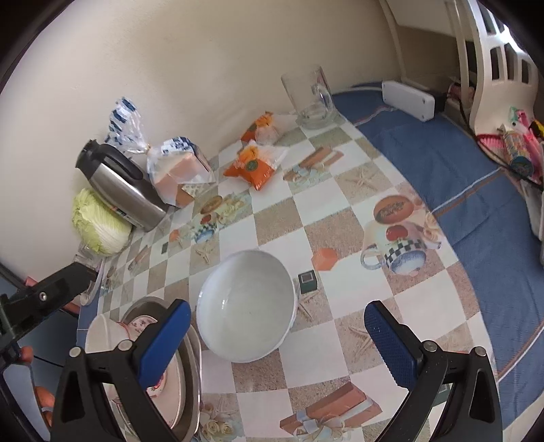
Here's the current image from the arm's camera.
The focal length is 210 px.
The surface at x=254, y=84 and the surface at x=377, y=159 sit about 33.1 cm from each other.
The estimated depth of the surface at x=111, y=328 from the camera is 16.5 cm.
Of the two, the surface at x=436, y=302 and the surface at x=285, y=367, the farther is the surface at x=285, y=367.
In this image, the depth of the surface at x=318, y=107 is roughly 32.7 cm.
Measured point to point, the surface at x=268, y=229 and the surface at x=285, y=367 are 18.3 cm apart.
